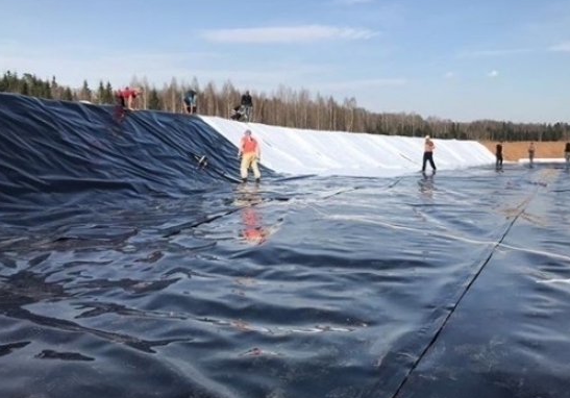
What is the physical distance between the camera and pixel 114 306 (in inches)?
128

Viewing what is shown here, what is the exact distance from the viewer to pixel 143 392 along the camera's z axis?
2152 millimetres

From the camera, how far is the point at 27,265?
4238mm

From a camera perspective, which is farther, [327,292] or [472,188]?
[472,188]

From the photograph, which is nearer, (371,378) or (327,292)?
(371,378)

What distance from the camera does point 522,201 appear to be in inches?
366

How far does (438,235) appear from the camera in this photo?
18.5ft

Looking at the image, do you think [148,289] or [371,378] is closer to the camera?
[371,378]

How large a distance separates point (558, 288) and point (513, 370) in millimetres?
1569

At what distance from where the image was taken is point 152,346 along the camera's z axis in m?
2.61

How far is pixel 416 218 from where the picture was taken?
7.11 metres

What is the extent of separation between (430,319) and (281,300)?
0.93 metres

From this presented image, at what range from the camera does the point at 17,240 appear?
5245mm

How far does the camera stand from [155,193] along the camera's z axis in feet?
31.3

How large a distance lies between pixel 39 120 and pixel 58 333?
26.4ft

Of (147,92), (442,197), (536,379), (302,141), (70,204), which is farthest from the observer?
(147,92)

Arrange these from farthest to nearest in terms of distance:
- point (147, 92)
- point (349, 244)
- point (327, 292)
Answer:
point (147, 92) > point (349, 244) > point (327, 292)

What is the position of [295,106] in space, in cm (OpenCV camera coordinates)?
(125, -1102, 6318)

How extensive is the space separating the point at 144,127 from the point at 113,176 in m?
3.81

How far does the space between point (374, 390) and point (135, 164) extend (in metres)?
9.42

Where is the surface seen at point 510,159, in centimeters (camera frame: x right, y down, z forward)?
(2006, -348, 4680)

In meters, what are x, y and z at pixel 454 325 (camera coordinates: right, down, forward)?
(0.91, 0.68, 2.84)

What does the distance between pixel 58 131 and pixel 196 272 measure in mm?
7053
